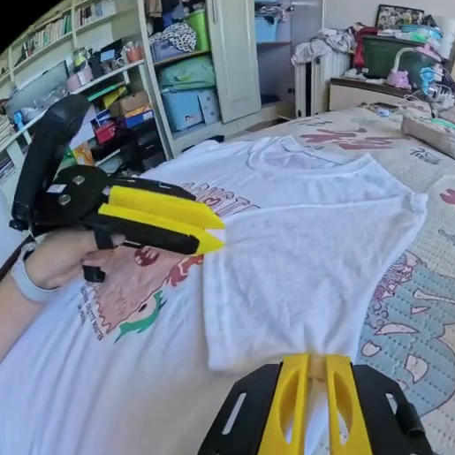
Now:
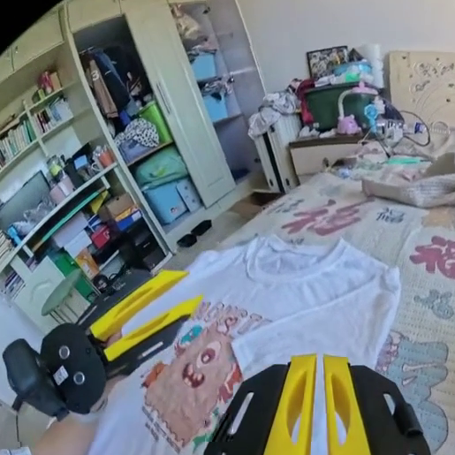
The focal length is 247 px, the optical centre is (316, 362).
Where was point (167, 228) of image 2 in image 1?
[176, 134]
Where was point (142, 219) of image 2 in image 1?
[153, 120]
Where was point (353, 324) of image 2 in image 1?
[362, 231]
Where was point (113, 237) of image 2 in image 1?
[118, 134]
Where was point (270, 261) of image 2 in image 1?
[278, 157]
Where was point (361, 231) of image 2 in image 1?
[391, 157]
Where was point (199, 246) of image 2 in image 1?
hidden
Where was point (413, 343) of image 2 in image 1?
[431, 271]
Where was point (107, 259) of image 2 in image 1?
[105, 156]
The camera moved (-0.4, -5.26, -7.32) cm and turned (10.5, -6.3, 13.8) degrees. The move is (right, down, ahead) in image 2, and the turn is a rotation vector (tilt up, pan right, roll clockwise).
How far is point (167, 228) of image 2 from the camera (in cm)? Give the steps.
Same point in image 1: (176, 134)
Lens distortion: too large to triangulate
Depth by eye: about 168.4 cm
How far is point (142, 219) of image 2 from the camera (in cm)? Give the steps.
Same point in image 1: (153, 120)
Lens distortion: too large to triangulate
Depth by eye: about 138.1 cm
